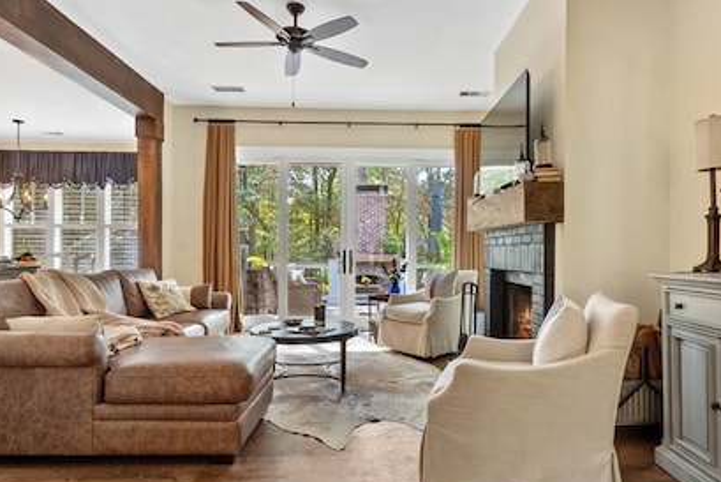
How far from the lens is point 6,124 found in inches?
288

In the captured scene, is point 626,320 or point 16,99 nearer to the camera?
point 626,320

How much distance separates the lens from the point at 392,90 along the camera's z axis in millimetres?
5933

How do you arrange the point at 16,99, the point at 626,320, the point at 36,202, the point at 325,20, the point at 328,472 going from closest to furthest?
the point at 626,320, the point at 328,472, the point at 325,20, the point at 16,99, the point at 36,202

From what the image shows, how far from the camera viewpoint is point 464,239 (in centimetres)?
647

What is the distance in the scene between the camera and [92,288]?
4479 mm

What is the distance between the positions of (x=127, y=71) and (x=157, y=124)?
878mm

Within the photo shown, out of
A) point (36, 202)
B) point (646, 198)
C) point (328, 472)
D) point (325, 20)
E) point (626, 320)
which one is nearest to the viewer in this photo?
point (626, 320)

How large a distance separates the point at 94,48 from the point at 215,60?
993 mm

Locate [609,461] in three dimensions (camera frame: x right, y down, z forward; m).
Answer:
(1.00, 0.88, 2.14)

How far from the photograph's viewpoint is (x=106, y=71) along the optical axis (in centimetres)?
476

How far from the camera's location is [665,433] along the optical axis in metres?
2.62

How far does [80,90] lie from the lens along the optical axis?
19.1 feet

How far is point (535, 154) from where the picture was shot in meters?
3.40

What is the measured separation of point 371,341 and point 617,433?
3.17m

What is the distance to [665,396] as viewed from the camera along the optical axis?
2.58 meters

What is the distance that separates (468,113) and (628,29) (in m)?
3.67

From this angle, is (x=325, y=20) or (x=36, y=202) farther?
(x=36, y=202)

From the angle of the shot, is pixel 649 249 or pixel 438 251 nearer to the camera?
pixel 649 249

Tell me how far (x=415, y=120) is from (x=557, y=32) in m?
3.63

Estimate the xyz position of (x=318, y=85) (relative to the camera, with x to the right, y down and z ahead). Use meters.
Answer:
(-0.44, -1.65, 5.77)

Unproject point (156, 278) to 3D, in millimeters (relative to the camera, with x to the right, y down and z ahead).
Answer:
(-2138, 386, 5824)

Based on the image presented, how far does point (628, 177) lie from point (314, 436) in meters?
2.38
